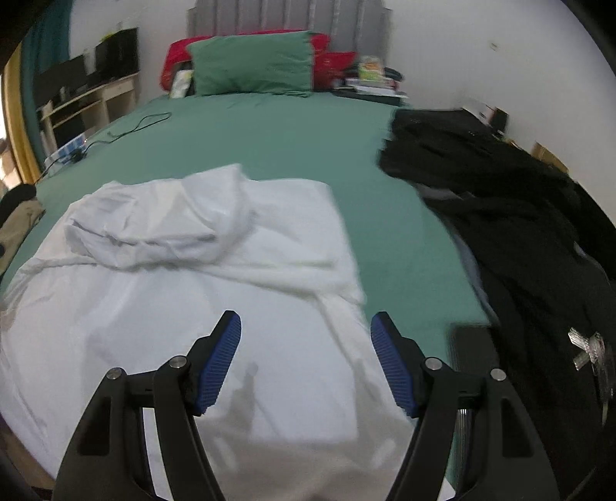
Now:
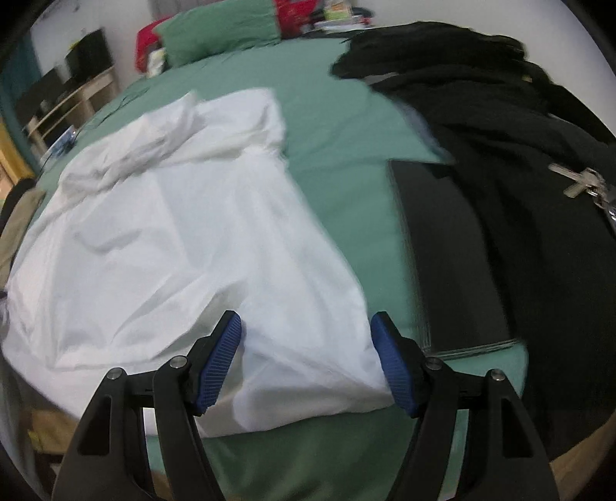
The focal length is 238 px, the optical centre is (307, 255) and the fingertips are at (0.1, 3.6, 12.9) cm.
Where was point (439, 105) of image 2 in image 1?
[495, 249]
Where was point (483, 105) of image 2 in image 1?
[533, 259]
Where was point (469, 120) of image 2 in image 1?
[520, 277]
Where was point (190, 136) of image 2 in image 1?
[243, 240]
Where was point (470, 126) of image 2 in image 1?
[520, 286]
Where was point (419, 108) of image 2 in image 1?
[475, 247]
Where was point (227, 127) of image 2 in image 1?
[293, 247]
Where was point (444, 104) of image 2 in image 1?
[500, 249]
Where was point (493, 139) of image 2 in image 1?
[537, 306]
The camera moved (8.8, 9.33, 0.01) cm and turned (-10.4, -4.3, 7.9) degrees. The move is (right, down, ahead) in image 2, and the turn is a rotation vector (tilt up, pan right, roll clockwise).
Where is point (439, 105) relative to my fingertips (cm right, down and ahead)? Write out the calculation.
Same point in image 1: (495, 249)
Lens distortion: too large to triangulate
Depth ≈ 19.9 cm
Right of the camera ≈ 15.0 cm
Down from the camera ≈ -17.1 cm
Offset = (right, down, depth) - fingertips = (15.0, -17.1, 19.9) - (0.1, 3.6, 12.9) = (14.9, -20.7, 7.0) cm
Is that point where the fingertips would close? no
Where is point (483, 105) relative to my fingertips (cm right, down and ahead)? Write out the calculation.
Same point in image 1: (533, 259)
Lens distortion: too large to triangulate
Depth ≈ 15.8 cm
Right of the camera ≈ 18.6 cm
Down from the camera ≈ -15.8 cm
Offset = (right, down, depth) - fingertips = (18.6, -15.8, 15.8) - (0.1, 3.6, 12.9) = (18.5, -19.4, 2.9) cm
Is that point where the fingertips would close? no
